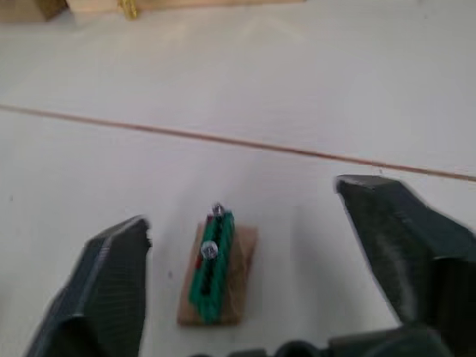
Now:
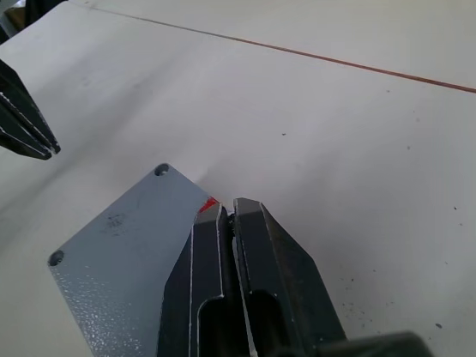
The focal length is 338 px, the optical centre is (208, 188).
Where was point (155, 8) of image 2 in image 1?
out of view
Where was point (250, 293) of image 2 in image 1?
on the gripper
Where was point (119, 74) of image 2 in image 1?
out of view
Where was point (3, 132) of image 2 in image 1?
out of view
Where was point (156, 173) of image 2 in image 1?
moved
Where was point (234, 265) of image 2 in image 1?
on the gripper
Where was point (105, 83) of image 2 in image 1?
out of view
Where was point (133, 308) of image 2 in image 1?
out of view
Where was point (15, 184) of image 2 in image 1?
out of view
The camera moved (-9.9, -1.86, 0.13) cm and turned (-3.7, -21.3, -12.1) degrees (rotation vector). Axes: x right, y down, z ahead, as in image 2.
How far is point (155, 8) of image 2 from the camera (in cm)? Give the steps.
Same point in image 1: out of view, so can't triangulate
Depth by eye ≈ 38.0 cm
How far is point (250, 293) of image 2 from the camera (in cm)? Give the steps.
Same point in image 1: it moves with the camera, so can't triangulate
Depth by eye ≈ 6.4 cm
